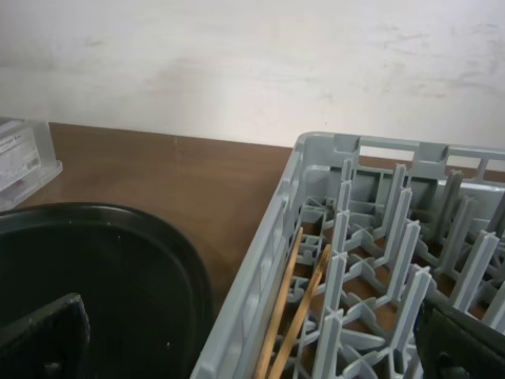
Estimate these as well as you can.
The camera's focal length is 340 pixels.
> Compute the distance between the fingertips and the wooden chopstick at (268, 341). Give it in centimeters. Reply in plain English.
Right now, the wooden chopstick at (268, 341) is 17.7 centimeters from the gripper tips.
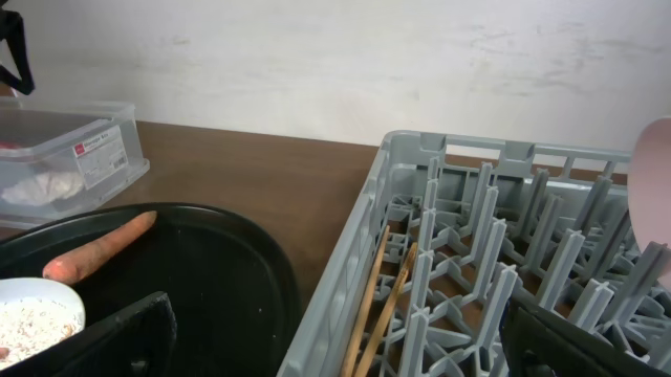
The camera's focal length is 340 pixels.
> Compute the distance between the fingertips and the wooden chopstick at (358, 333). Give it in centimeters. Reply in plain English.
Right now, the wooden chopstick at (358, 333) is 18.0 centimeters from the gripper tips.
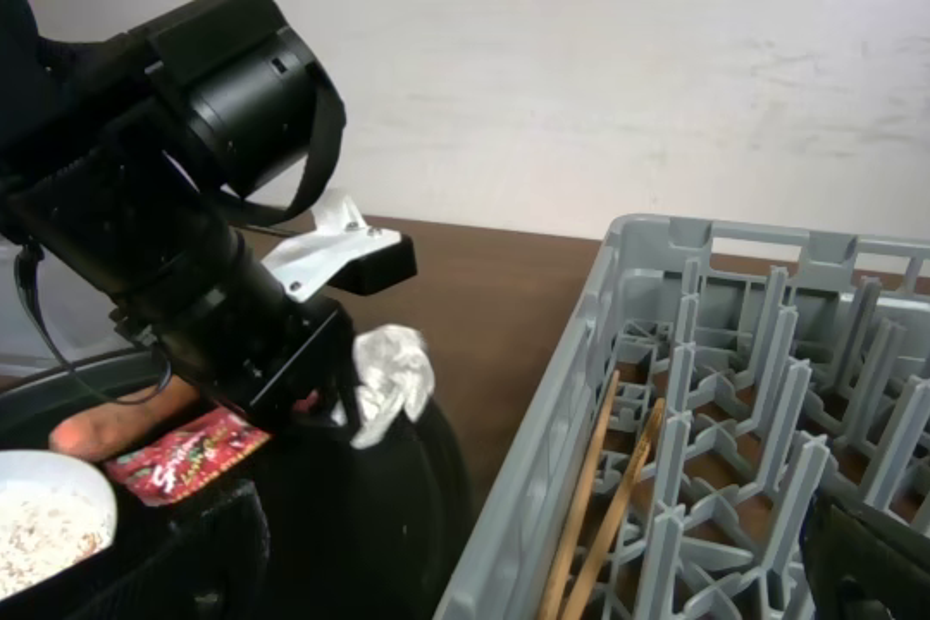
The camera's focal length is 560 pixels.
> Compute the distance between the fingertips and the wooden chopstick at (589, 570). Give it in centimeters. Reply in plain English.
Right now, the wooden chopstick at (589, 570) is 17.5 centimeters from the gripper tips.
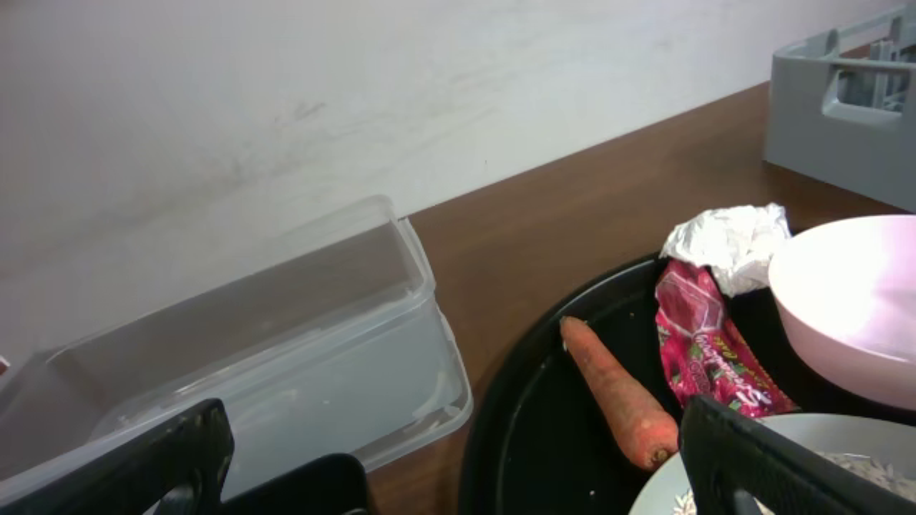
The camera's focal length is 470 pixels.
> Compute the distance between the fingertips and the pinkish bowl at (845, 266). Give it in centimeters. Reply in plain English.
Right now, the pinkish bowl at (845, 266) is 30.4 centimeters from the gripper tips.
